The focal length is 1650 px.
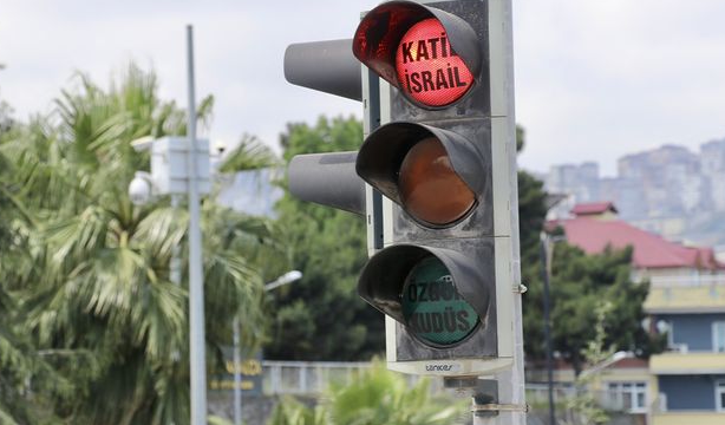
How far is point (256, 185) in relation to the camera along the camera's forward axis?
23.7 m

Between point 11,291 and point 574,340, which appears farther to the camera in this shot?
point 574,340

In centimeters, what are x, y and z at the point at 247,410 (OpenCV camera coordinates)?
(-316, 544, 4540)

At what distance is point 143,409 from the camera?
22.9 meters

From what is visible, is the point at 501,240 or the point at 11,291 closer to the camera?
the point at 501,240

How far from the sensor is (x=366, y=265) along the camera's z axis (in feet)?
14.3

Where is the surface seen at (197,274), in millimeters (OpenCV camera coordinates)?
(-1921, 723, 19262)

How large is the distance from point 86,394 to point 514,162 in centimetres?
1869

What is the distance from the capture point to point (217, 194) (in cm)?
2358

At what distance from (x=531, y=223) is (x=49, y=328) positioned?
50939mm

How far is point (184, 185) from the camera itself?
19.8 m

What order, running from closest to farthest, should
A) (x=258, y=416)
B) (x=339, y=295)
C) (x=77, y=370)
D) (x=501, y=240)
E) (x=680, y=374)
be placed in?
(x=501, y=240) < (x=77, y=370) < (x=258, y=416) < (x=339, y=295) < (x=680, y=374)

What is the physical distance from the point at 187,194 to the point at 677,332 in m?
60.4

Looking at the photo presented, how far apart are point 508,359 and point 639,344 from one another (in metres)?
67.9

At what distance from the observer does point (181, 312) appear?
2217 cm

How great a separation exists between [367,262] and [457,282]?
11.8 inches

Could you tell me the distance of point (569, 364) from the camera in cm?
7438

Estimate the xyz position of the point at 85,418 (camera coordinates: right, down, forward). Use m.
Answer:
(-3.83, 2.85, 22.85)

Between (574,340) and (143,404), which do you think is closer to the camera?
(143,404)

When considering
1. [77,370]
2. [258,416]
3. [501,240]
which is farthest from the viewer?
[258,416]

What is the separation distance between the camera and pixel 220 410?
4408 cm

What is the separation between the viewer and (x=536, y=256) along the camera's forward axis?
225 ft

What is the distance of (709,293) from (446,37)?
248 ft
